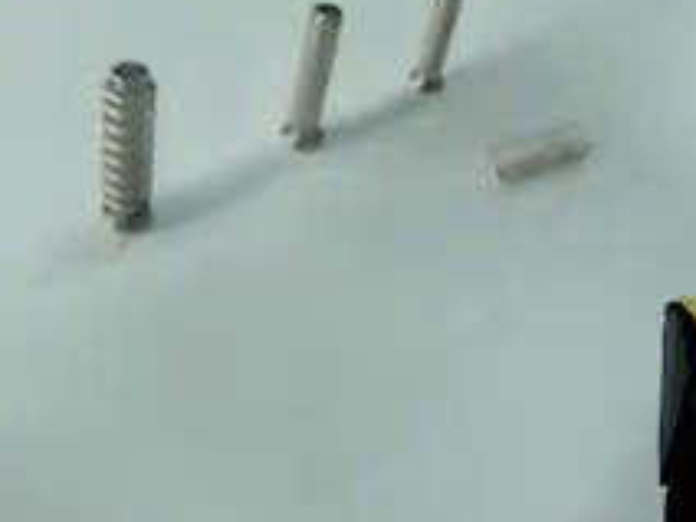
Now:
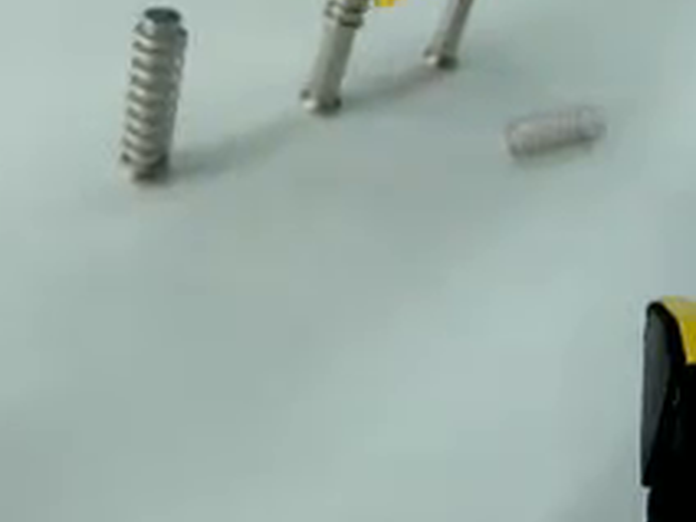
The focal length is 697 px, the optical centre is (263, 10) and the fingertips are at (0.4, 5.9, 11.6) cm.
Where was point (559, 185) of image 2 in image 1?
[549, 208]
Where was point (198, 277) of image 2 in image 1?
[184, 328]
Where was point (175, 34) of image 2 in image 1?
[145, 88]
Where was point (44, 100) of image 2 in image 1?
[23, 150]
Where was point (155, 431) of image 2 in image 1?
[148, 485]
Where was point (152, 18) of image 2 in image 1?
[121, 73]
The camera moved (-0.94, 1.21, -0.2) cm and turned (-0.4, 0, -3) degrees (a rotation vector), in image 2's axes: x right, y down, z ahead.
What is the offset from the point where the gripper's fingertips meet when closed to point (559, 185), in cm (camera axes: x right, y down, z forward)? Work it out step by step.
In image 1: (549, 208)
Lens distortion: too large to triangulate
Depth by eye ≈ 25.4 cm
Right of the camera ≈ 11.8 cm
Down from the camera ≈ 7.0 cm
Offset = (right, down, depth) - fingertips = (11.8, 7.0, 25.4) - (0.4, 5.9, 11.6) = (11.4, 1.1, 13.8) cm
Between the fingers? no
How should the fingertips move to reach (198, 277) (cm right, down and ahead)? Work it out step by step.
In image 1: (184, 328)
Lens distortion: too large to triangulate
Depth by eye ≈ 18.5 cm
Right of the camera ≈ -1.8 cm
Down from the camera ≈ 7.5 cm
Offset = (right, down, depth) - fingertips = (-1.8, 7.5, 18.5) - (0.4, 5.9, 11.6) = (-2.2, 1.6, 6.9) cm
Between the fingers? no
